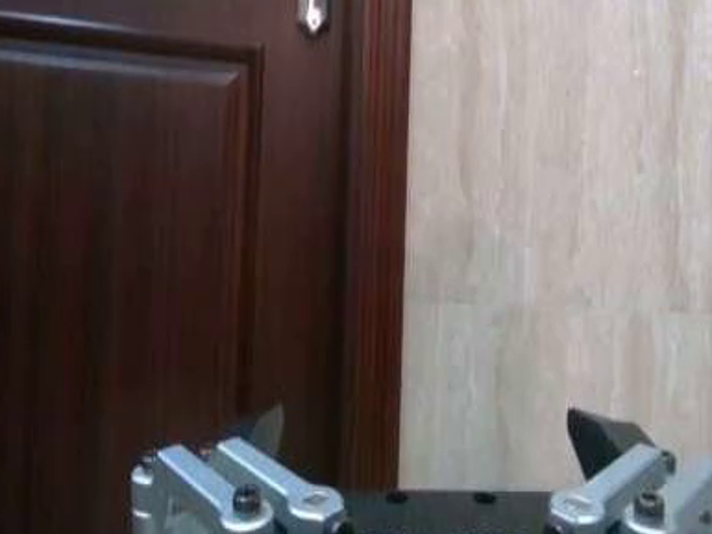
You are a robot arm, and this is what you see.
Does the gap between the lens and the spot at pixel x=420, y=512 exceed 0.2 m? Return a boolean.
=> False
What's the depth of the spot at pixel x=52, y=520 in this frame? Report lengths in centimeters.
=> Estimated at 83.2 cm.
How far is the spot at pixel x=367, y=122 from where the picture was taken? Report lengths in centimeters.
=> Around 77.5 cm.
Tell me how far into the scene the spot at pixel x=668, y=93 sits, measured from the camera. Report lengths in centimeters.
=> The spot at pixel x=668, y=93 sits about 86.2 cm away.
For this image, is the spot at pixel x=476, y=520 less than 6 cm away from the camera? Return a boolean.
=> False
